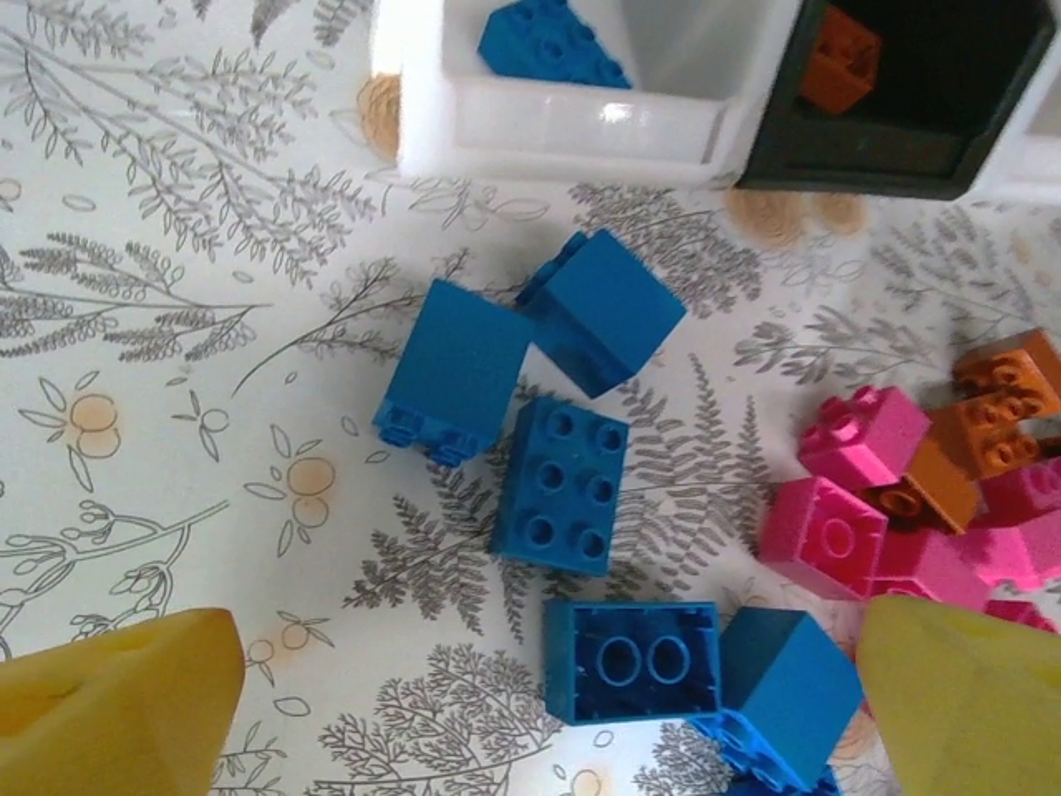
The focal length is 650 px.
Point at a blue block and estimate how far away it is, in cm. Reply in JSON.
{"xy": [451, 388], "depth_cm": 17.3}
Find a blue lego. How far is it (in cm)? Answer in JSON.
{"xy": [599, 307], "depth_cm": 19.5}
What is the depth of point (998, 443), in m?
0.253
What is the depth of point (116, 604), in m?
0.161
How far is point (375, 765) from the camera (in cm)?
17.2
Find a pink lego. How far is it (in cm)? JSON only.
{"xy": [864, 440], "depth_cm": 21.8}
